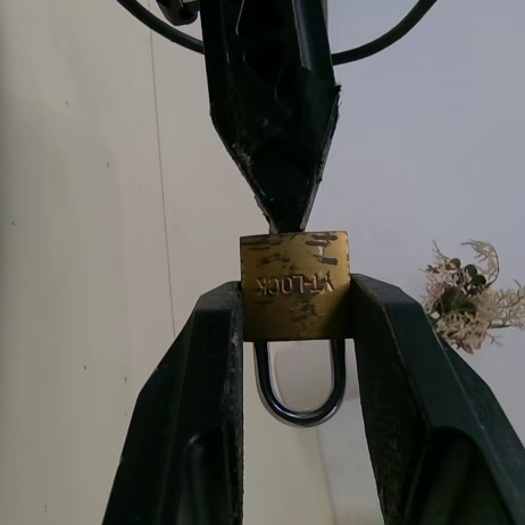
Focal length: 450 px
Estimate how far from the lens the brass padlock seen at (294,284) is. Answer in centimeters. Maybe 9.9cm.
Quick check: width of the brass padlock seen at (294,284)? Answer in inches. Looks like 0.9in.
